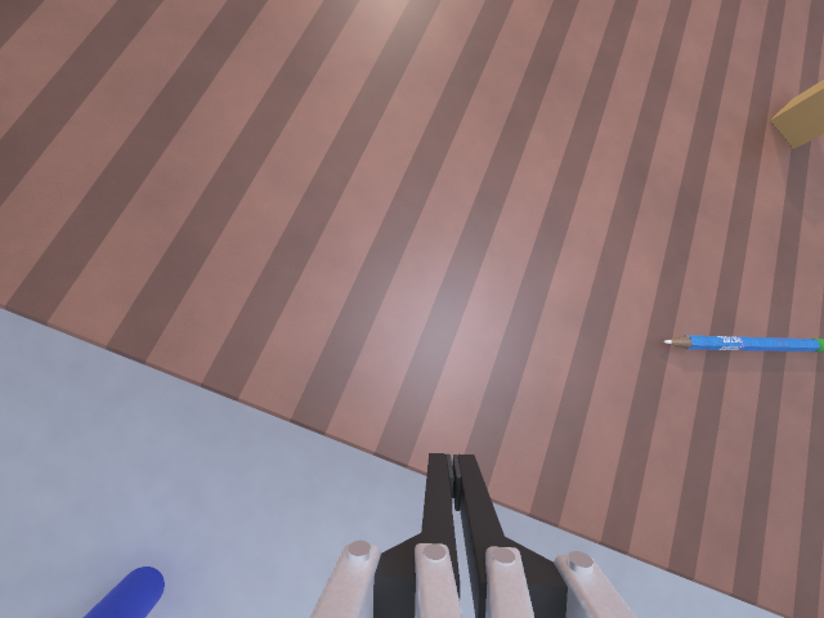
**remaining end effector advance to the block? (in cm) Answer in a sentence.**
The fingertips would draw even with the block after a forward move of 20.6 centimeters.

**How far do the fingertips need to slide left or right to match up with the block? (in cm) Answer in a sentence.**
Laterally, the block lies away from the gripper tips by 28.6 centimeters to the right.

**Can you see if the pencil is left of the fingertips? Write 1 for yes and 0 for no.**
0

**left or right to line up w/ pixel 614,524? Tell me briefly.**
In this image, pixel 614,524 sits on the gripper's right.

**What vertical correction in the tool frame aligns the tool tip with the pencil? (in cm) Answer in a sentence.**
The end-effector-frame vertical offset from the gripper line to the pencil comes out to 1.7 centimeters up.

